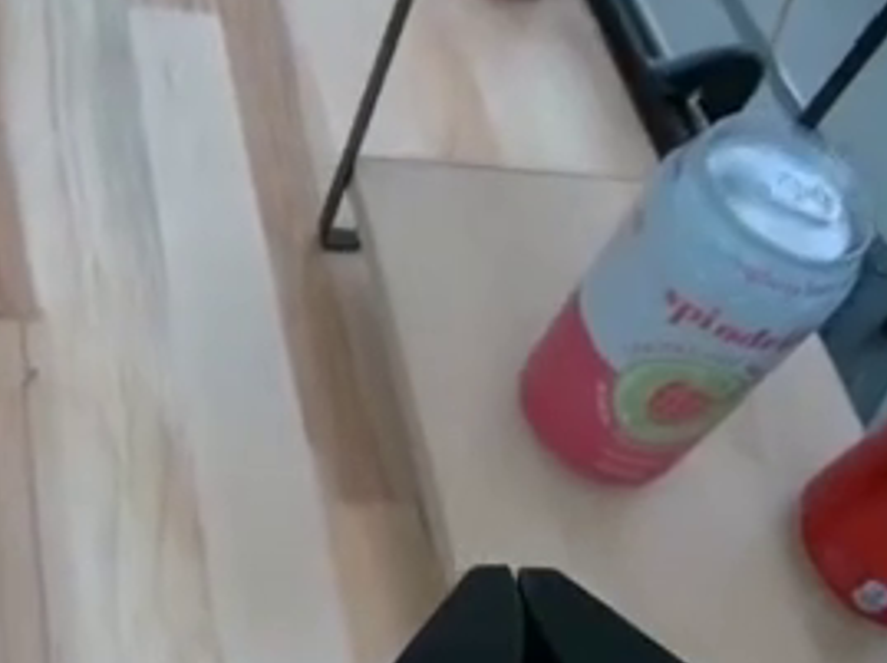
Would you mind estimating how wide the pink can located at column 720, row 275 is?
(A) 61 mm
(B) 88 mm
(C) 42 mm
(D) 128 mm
(A) 61 mm

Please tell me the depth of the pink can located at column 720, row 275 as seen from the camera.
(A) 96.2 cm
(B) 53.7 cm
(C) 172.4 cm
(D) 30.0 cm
(D) 30.0 cm

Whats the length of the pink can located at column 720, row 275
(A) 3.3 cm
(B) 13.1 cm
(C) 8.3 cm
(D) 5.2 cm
(B) 13.1 cm

